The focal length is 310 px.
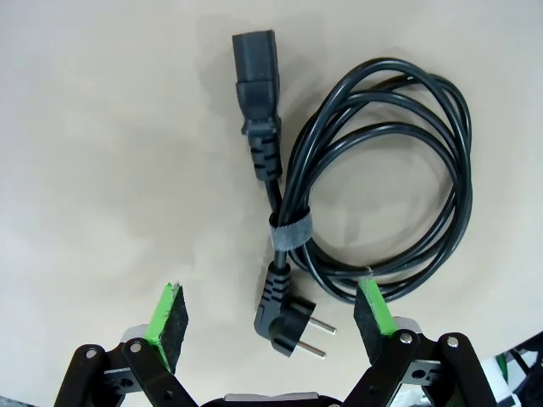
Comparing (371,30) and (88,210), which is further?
(88,210)

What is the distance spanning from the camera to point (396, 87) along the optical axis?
13.2 cm

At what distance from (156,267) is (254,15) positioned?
139 millimetres

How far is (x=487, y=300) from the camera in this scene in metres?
0.23

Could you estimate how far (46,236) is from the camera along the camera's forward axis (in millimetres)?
146

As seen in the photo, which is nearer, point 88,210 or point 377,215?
point 88,210

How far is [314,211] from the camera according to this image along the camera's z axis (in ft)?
0.53

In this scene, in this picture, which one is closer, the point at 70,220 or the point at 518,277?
the point at 70,220

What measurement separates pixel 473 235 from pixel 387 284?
0.249 ft

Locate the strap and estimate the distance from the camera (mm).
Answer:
(290,231), 139 mm

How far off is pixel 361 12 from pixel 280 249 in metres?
0.12

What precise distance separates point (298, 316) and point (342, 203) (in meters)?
0.07

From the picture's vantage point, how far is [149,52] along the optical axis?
11.6cm

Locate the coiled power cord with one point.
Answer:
[454, 181]

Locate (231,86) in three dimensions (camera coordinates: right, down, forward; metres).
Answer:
(-0.017, -0.054, 0.128)

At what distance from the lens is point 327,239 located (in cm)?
17.0

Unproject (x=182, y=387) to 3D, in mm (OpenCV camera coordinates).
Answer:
(-26, 52, 77)

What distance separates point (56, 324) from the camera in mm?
177

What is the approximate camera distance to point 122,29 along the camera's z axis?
108mm
